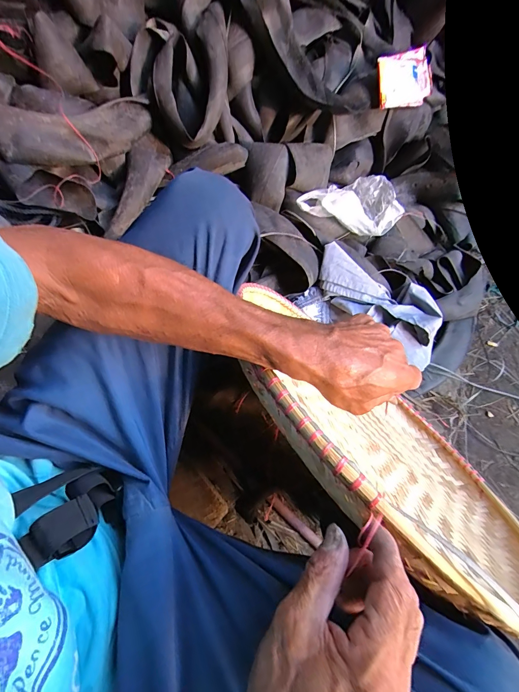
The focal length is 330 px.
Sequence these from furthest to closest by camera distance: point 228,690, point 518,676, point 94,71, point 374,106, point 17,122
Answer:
point 374,106, point 94,71, point 17,122, point 228,690, point 518,676

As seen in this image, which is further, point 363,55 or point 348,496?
point 363,55

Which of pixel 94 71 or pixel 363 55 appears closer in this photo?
pixel 94 71

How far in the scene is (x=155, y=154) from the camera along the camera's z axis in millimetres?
702

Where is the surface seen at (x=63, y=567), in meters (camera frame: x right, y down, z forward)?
(-0.175, 0.198, 0.293)

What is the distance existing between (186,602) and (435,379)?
681mm

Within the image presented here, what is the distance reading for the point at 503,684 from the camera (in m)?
0.215

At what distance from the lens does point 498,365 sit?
31.42 inches

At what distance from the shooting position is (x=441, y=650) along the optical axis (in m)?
0.234

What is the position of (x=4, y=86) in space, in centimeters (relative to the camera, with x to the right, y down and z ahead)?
(-45.3, -46.0, 58.0)

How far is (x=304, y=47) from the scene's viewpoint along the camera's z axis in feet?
2.455

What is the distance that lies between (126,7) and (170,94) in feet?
0.831

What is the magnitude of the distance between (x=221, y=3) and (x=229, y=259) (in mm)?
726

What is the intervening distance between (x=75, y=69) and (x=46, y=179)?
20.8 centimetres

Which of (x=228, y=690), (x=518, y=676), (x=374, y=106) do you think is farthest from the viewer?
(x=374, y=106)

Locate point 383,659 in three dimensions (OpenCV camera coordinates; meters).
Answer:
(0.069, 0.174, 0.181)

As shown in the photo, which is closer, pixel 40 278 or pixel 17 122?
pixel 40 278

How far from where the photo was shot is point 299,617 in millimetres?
204

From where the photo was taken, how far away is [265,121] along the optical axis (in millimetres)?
769

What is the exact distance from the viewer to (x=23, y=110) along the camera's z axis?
561 millimetres

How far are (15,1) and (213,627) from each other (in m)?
1.028

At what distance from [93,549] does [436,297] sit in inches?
32.33

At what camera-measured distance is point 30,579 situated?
0.236 meters
